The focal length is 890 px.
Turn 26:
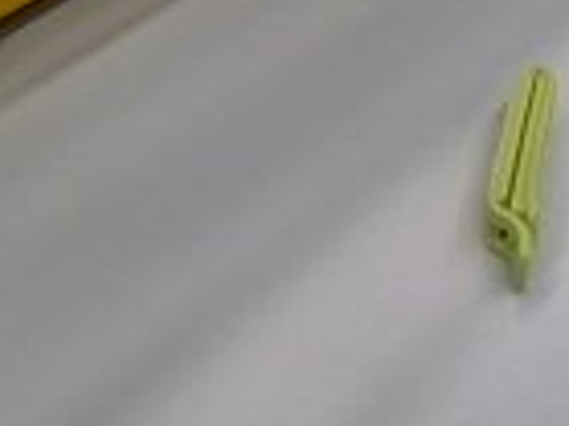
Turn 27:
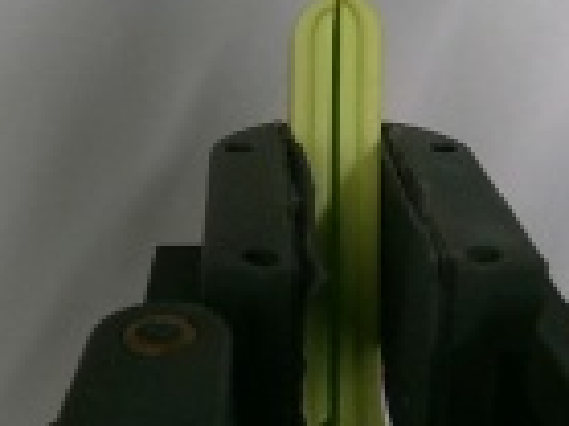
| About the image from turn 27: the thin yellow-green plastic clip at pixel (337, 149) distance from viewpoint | 10 centimetres |
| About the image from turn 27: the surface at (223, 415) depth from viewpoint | 7 centimetres |
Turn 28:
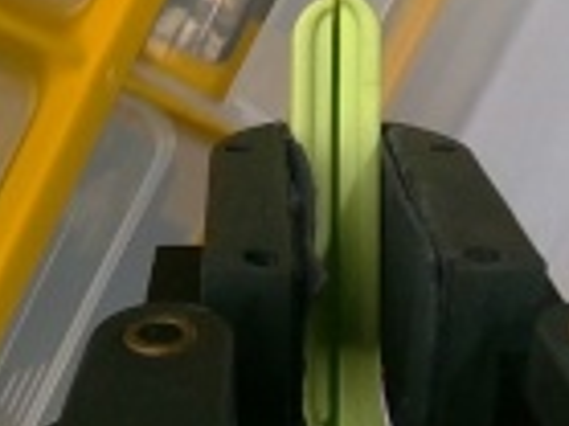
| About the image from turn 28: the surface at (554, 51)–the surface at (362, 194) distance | 25 centimetres |
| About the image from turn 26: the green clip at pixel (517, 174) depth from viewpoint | 21 centimetres |
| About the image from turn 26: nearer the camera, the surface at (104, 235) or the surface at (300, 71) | the surface at (104, 235) |
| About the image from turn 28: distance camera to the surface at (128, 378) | 7 centimetres |
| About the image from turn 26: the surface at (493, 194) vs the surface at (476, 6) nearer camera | the surface at (493, 194) |
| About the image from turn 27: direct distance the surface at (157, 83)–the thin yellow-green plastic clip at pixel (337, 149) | 6 centimetres |
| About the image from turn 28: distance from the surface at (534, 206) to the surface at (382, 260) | 24 centimetres |
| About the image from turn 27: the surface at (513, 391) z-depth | 8 centimetres |
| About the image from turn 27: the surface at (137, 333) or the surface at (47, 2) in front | the surface at (137, 333) |
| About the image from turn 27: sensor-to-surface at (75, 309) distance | 15 centimetres |
